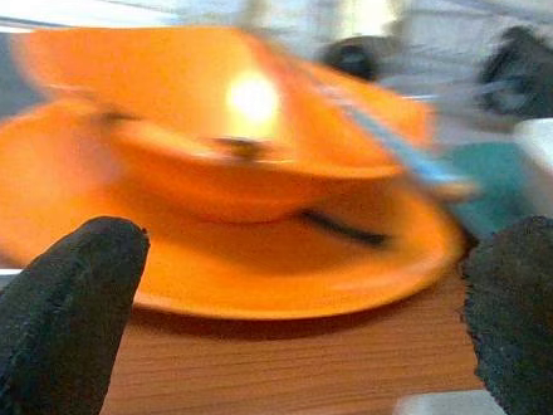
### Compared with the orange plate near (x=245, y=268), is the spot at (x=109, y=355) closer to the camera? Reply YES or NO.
YES

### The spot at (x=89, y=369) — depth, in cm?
7.8 cm

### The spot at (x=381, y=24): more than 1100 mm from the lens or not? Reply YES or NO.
NO

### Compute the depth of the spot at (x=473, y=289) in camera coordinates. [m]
0.098 m

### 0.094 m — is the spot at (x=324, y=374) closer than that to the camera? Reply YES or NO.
NO

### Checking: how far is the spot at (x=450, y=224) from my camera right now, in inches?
10.1 in

